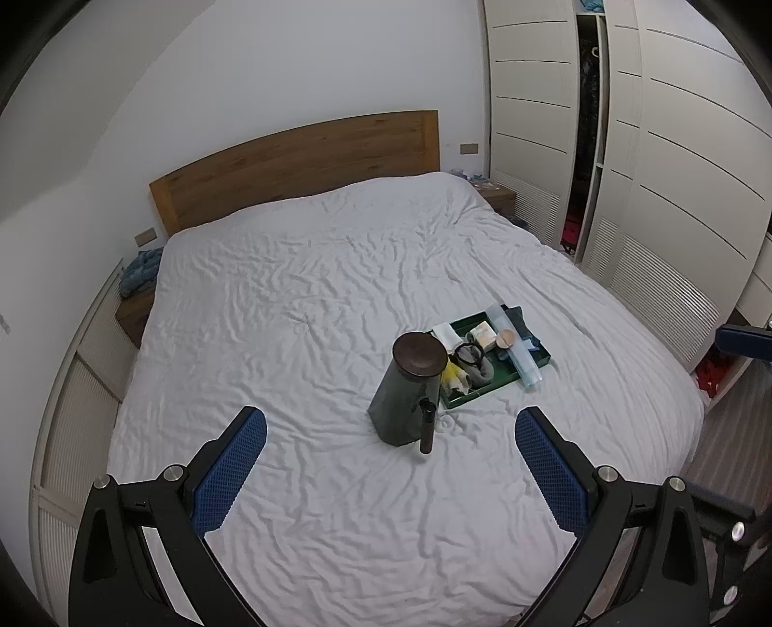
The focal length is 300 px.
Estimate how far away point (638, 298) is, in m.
1.233
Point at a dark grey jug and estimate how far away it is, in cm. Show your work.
Pixel: (403, 405)
Edge pixels: (380, 384), (438, 395)
Size in pixels = sqrt((438 - 380)^2 + (395 - 384)^2) = 59 px
True size: about 12.7 cm
Distance from the camera = focal length * true size / size in pixels = 300 * 12.7 / 59 = 64.6 cm
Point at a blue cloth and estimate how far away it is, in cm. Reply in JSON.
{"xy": [140, 275], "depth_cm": 145.5}
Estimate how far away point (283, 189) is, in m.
1.656
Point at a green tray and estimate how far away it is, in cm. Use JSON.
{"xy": [505, 373], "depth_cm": 81.8}
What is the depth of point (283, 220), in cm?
136.5
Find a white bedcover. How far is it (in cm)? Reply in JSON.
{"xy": [282, 306], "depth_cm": 101.9}
